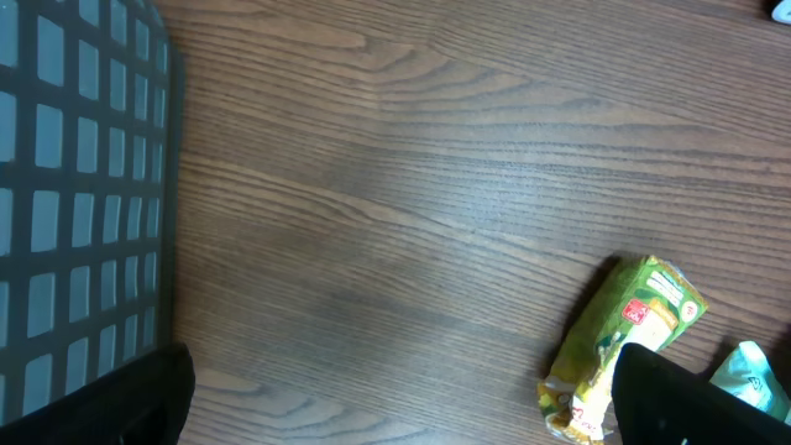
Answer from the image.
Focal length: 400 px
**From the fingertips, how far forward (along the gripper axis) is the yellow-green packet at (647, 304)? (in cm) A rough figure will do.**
14 cm.

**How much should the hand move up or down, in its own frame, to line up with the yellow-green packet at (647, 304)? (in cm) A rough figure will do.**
Down by 9 cm.

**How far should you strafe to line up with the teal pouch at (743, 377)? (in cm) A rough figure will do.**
Right by 24 cm.

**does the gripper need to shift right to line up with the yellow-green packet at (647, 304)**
Yep.

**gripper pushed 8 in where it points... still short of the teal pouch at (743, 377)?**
Nope.

